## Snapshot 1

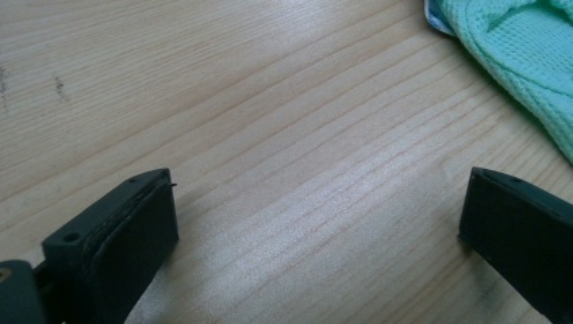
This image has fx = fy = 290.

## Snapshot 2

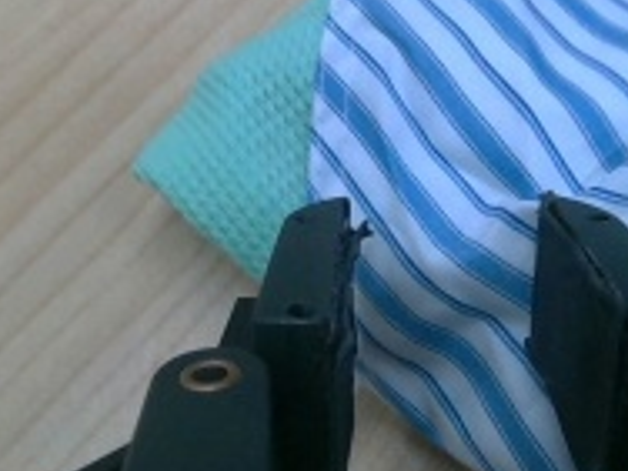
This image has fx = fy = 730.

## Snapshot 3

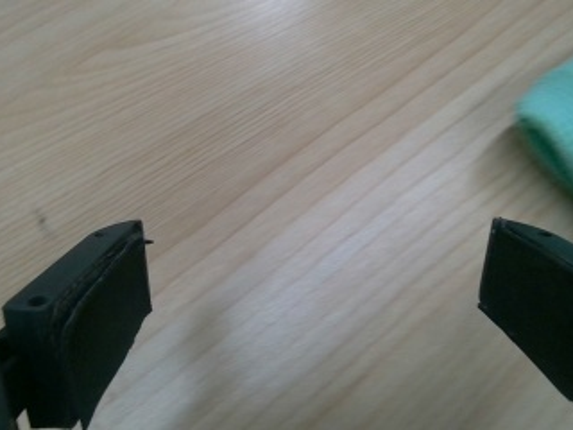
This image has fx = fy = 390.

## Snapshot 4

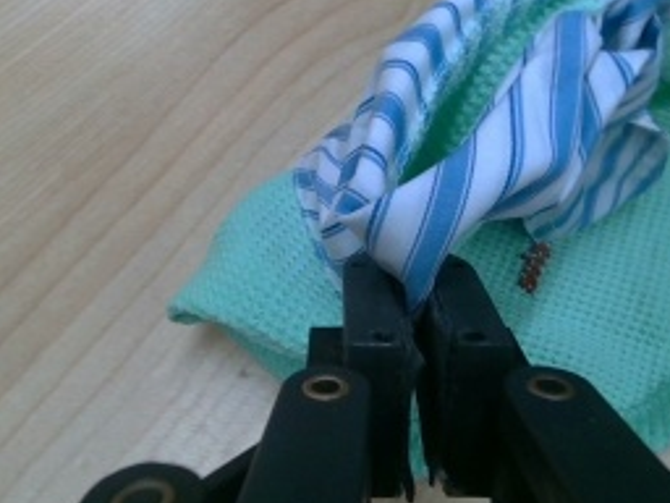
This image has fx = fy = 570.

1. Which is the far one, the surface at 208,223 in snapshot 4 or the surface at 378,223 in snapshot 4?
the surface at 208,223 in snapshot 4
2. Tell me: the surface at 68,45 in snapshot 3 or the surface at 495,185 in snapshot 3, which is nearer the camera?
the surface at 495,185 in snapshot 3
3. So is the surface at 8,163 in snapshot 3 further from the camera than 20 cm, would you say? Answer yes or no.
no
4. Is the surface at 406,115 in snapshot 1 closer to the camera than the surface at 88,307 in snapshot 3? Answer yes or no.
no
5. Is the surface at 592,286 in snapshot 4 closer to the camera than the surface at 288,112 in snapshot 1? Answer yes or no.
no
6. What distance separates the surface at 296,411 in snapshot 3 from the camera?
11.5 cm
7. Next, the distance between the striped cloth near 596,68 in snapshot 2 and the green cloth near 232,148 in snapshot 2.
6.3 cm
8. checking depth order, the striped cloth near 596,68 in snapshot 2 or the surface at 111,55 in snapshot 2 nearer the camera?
the striped cloth near 596,68 in snapshot 2
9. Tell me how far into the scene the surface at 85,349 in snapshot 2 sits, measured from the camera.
14.3 cm
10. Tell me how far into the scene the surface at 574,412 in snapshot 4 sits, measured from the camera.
6.4 cm
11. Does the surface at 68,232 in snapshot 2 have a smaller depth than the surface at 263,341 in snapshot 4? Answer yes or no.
no
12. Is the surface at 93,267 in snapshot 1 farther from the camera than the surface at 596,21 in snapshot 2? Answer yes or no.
no
